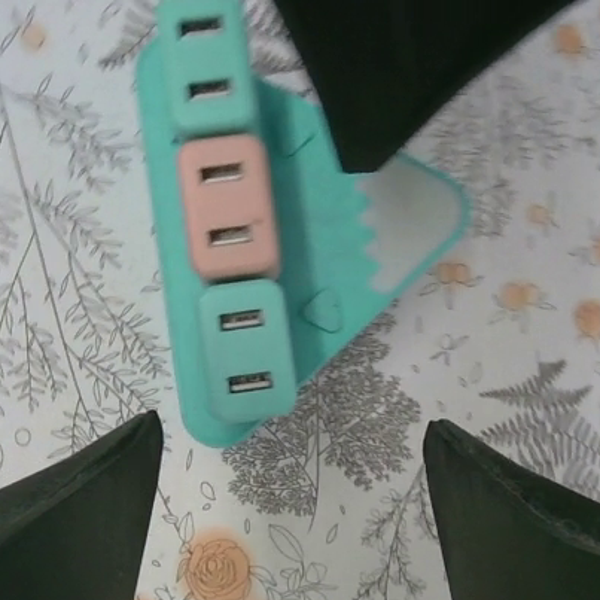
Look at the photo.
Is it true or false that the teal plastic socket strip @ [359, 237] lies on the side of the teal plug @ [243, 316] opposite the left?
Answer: True
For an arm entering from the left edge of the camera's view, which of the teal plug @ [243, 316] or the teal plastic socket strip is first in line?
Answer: The teal plug
